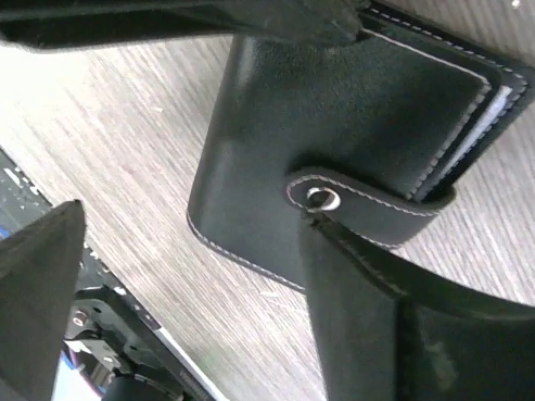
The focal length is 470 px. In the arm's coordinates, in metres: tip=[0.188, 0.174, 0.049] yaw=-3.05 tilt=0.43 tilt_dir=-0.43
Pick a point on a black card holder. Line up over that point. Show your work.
Black card holder: pixel (355, 124)
Spot straight below the gripper: (208, 181)
Gap right in the image: about 0.043 m
Gap up in the image: about 0.033 m
Image right, in the arm's axes = (cos(yaw), sin(yaw)) = (cos(-3.05), sin(-3.05)) = (-0.996, -0.091)
Image up, in the arm's axes = (-sin(yaw), cos(yaw)) = (0.091, -0.996)
Move = gap right * image right + gap up * image up = 0.043 * (-0.996, -0.091) + 0.033 * (0.091, -0.996) = (-0.040, -0.037) m
Target = tip + move = (0.188, 0.174) + (-0.040, -0.037) = (0.148, 0.137) m
Length of the move = sqrt((-0.040)^2 + (-0.037)^2) = 0.054 m
Lined up already (within 0.02 m)? 0.054 >= 0.02, so no
